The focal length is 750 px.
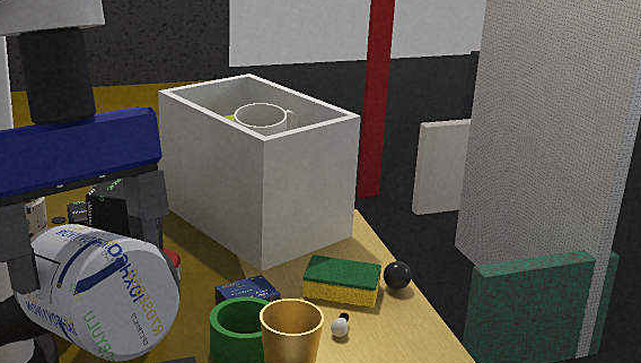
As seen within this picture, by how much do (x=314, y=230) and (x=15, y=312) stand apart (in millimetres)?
522

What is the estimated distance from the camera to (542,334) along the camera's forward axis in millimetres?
2474

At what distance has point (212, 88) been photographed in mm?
1361

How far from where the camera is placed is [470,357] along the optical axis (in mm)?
1014

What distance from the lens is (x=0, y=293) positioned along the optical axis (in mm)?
835

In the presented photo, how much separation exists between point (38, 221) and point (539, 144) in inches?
75.93

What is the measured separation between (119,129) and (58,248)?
0.324ft

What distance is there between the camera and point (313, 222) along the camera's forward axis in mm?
1232

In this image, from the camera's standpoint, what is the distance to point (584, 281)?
2.44m

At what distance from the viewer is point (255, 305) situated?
1024 millimetres

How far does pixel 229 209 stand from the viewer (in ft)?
3.99

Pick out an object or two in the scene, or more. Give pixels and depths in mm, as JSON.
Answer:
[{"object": "jar", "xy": [102, 291], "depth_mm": 511}, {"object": "bulb", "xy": [340, 325], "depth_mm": 1029}, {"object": "cup", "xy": [290, 349], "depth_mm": 880}, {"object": "ball", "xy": [397, 275], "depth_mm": 1136}]

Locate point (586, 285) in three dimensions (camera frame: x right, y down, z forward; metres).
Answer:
(0.851, 0.332, 2.456)

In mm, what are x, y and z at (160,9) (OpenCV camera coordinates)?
(-435, -467, 2017)

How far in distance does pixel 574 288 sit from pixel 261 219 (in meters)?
1.60
